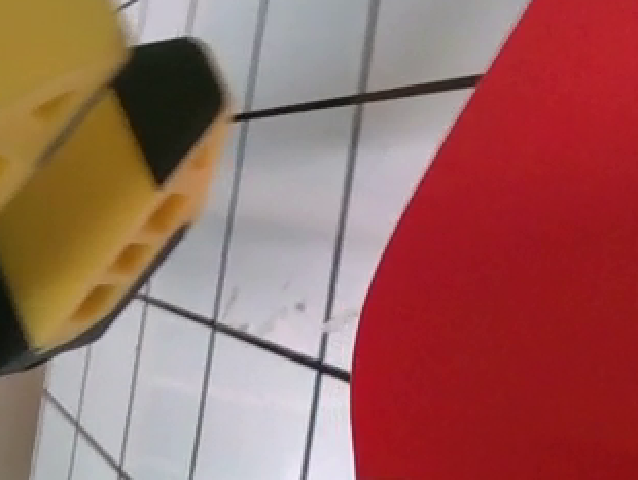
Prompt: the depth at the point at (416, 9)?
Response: About 27.8 cm

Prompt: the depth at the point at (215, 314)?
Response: About 38.8 cm

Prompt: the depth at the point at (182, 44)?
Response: About 15.1 cm

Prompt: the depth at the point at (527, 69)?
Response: About 16.9 cm

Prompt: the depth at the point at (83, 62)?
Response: About 10.4 cm

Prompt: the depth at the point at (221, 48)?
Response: About 43.0 cm

